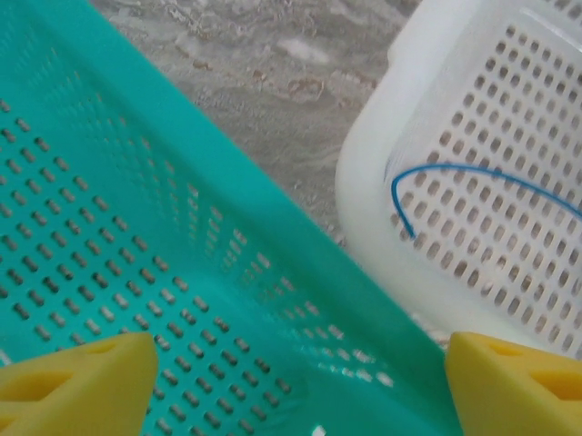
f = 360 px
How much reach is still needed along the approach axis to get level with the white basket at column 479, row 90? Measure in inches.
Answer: 6.7 inches
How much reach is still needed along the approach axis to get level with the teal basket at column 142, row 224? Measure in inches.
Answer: 3.9 inches
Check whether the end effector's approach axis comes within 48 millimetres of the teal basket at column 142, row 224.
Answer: no
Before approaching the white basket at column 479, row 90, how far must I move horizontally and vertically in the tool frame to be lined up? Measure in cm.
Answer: 11.3 centimetres right and 4.8 centimetres up
